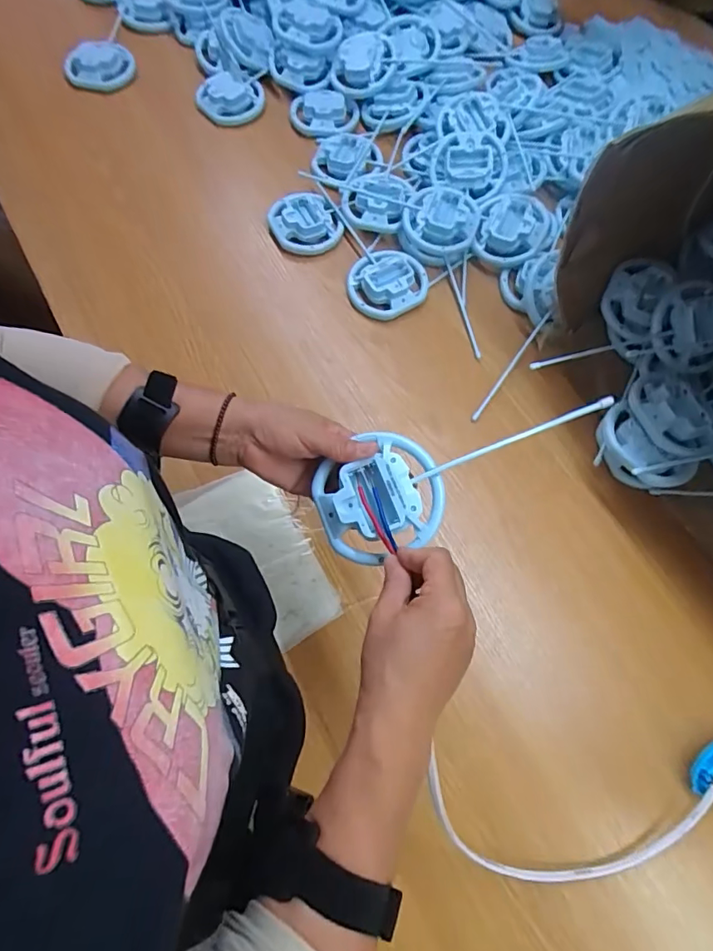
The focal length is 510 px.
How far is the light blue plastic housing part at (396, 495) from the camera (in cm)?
40.1
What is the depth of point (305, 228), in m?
0.697
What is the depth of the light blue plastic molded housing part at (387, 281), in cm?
66.5
